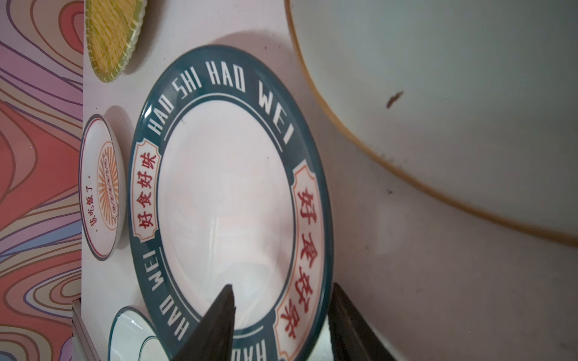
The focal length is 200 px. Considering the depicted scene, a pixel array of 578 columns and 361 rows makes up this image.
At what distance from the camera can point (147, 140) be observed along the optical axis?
179 mm

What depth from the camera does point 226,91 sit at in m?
0.124

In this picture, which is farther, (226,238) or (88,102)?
(88,102)

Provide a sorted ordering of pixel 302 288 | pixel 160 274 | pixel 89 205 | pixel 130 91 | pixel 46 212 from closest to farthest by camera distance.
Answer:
pixel 302 288
pixel 160 274
pixel 130 91
pixel 89 205
pixel 46 212

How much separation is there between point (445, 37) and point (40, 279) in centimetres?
67.5

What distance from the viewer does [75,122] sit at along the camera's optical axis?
0.407 metres

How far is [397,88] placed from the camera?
0.077m

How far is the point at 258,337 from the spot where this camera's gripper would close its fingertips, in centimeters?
4.8

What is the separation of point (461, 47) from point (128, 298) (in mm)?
373

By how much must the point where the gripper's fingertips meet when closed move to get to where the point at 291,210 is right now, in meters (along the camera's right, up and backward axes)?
(0.002, 0.036, -0.012)

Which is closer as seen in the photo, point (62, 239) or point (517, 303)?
point (517, 303)

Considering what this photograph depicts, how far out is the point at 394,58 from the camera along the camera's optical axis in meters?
0.079

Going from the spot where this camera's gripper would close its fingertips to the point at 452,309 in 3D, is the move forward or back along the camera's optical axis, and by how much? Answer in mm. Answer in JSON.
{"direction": "back", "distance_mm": 20}

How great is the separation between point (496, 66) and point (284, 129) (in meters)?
0.074

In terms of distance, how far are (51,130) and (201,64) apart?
46.4 centimetres

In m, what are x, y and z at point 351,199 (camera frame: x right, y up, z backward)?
(0.034, -0.008, -0.095)

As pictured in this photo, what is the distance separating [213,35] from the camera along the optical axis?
149 mm

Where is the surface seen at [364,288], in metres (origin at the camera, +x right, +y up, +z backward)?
(0.040, -0.047, -0.094)

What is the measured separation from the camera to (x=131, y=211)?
0.632 ft

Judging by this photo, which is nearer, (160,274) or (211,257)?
(211,257)

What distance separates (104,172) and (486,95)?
0.386m

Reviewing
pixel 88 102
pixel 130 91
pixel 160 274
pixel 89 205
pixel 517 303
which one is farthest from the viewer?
pixel 88 102

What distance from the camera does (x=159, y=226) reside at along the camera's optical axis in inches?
7.56

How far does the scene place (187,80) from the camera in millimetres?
140

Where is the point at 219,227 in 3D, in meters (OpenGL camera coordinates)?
(-0.042, -0.031, -0.143)

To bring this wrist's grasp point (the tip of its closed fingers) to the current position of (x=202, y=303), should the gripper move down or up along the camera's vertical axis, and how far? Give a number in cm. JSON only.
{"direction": "down", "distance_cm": 4.0}

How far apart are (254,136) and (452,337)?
0.392 ft
